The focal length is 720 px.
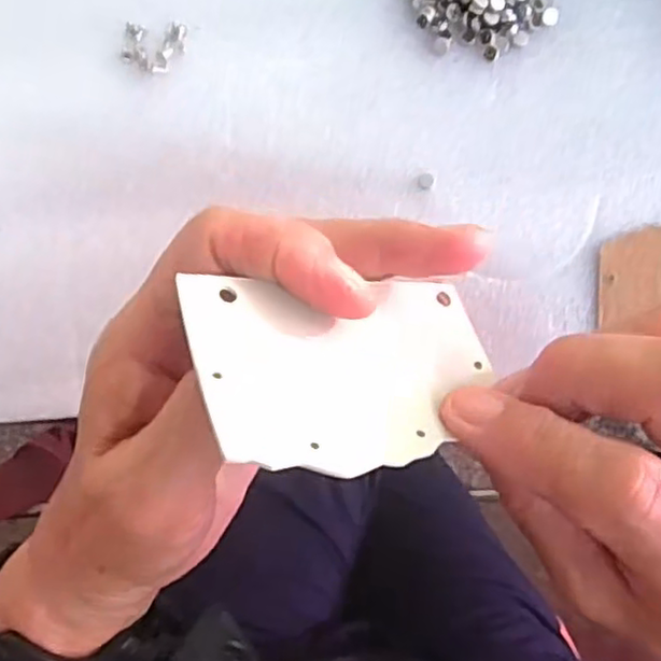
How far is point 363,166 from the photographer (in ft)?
0.974

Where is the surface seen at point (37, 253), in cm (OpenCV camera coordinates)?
(-11.9, -3.1, 29.5)

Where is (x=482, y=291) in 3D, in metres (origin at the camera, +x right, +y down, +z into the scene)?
(0.060, -0.015, 0.287)

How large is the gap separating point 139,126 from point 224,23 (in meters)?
0.057

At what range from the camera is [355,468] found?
16.1cm

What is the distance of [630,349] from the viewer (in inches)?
6.32

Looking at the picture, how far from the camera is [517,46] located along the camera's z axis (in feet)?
0.991

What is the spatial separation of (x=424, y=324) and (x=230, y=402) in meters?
0.067

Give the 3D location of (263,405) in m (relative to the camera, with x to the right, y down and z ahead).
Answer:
(-0.015, 0.017, 0.161)

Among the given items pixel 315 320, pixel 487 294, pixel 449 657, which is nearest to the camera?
pixel 315 320

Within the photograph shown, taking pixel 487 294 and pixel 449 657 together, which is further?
pixel 449 657

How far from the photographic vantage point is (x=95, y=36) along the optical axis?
1.009 feet

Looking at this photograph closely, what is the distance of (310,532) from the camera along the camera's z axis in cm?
45.1

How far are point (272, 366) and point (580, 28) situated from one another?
22.1 cm

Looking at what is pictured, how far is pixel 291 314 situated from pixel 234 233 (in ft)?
0.081

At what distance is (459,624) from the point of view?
405 millimetres

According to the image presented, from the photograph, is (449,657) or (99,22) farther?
(449,657)

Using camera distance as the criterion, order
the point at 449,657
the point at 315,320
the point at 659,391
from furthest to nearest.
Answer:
the point at 449,657 > the point at 315,320 > the point at 659,391

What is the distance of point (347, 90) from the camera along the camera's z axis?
30.4 centimetres

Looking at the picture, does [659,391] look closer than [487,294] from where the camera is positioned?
Yes

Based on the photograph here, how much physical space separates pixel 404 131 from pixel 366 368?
150 mm

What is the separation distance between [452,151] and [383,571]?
11.44 inches

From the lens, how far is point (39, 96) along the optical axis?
0.988ft
